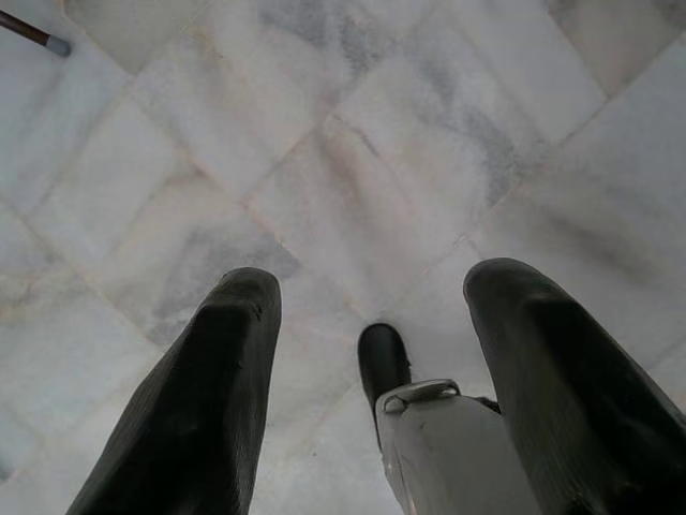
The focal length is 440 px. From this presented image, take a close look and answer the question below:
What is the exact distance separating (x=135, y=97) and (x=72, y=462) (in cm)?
59.0

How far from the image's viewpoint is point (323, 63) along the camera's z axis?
2.230 ft

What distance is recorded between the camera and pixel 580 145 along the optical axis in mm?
654

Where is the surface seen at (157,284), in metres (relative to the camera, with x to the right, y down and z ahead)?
(-0.295, 0.042, 0.681)

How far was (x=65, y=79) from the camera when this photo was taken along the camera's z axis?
70.4 cm

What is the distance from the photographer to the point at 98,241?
2.266 ft

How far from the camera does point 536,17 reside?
0.666 m

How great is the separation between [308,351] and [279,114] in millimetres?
369

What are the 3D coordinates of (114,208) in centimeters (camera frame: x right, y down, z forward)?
(-36.8, -7.8, 69.1)

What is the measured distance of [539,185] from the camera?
0.654 metres

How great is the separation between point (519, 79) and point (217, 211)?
1.666 ft

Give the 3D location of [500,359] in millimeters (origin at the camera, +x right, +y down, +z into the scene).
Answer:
(30, 20, 85)

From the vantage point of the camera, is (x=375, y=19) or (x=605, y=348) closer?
(x=605, y=348)

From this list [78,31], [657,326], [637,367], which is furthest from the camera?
[78,31]

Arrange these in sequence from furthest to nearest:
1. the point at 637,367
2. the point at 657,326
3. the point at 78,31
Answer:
the point at 78,31 > the point at 657,326 > the point at 637,367

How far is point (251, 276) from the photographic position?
93mm

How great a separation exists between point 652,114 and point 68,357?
0.979m

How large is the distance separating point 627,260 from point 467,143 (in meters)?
0.295

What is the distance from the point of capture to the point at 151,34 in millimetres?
699

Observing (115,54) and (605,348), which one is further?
(115,54)

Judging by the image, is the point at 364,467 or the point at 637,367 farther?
the point at 364,467

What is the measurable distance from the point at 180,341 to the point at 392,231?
60.5 cm

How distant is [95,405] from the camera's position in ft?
2.242
